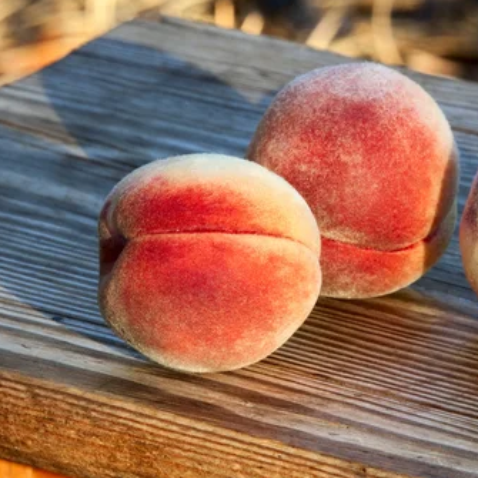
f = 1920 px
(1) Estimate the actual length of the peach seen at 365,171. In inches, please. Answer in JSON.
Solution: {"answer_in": 2.8}
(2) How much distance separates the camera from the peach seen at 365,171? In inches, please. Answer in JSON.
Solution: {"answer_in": 22.7}
